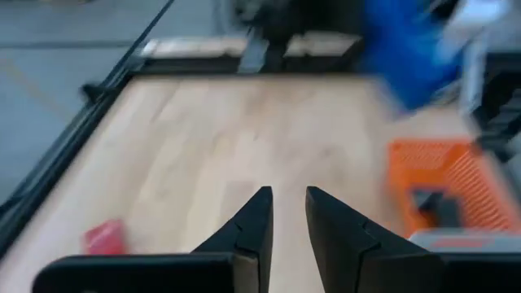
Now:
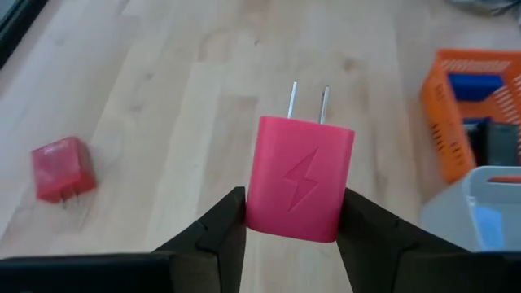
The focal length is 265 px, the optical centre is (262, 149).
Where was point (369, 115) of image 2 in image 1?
[345, 194]
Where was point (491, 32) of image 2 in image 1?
[442, 120]
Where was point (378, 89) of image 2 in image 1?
[352, 172]
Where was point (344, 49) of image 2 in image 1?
[324, 140]
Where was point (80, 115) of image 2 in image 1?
[121, 200]
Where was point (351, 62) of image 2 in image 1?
[329, 150]
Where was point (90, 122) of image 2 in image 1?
[128, 206]
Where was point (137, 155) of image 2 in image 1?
[162, 231]
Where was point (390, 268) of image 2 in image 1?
on the gripper
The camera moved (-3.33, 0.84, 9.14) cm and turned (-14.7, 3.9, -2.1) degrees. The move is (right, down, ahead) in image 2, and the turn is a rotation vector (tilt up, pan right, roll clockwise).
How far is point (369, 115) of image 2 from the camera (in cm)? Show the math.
Match in image 1: (345, 194)
Lens distortion: small
With the camera's turn undone = (345, 194) rotated by (14.7, -3.9, 2.1) degrees = (324, 128)
Shift in x = 324 - 369 = -45 px
Pixels from centre = 324 - 262 = 62 px
Depth = (focal length · move right - pixels from centre · move ahead) / shift = (265 · (-3.33) - 62 · 9.14) / (-45) = (-882.45 - 566.68) / (-45) = -1449.13 / (-45) = 32.2 cm
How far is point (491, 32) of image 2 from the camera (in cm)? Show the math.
Match in image 1: (442, 120)
Lens distortion: small
With the camera's turn undone = (442, 120) rotated by (14.7, -3.9, 2.1) degrees = (428, 57)
Shift in x = 428 - 491 = -63 px
Pixels from centre = 428 - 262 = 166 px
Depth = (focal length · move right - pixels from centre · move ahead) / shift = (265 · (-3.33) - 166 · 9.14) / (-63) = (-882.45 - 1517.24) / (-63) = -2399.69 / (-63) = 38.1 cm
